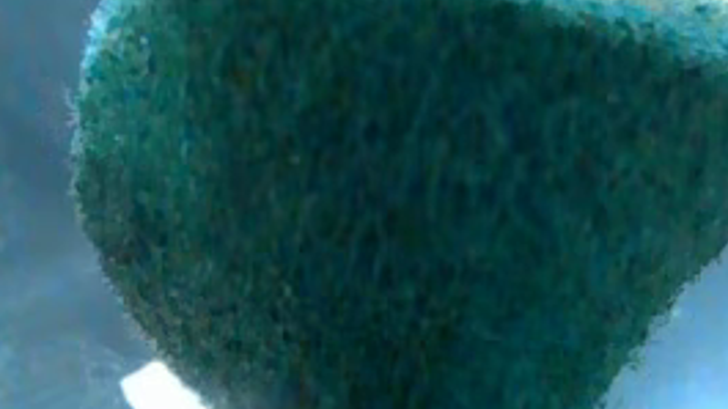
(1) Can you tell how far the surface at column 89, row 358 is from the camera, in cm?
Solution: 27.5 cm
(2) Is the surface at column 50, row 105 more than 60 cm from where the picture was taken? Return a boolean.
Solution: False
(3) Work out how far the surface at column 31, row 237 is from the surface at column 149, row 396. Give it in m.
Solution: 0.060 m
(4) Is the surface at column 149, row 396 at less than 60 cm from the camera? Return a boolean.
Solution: True
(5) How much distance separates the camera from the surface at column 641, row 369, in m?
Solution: 0.281 m
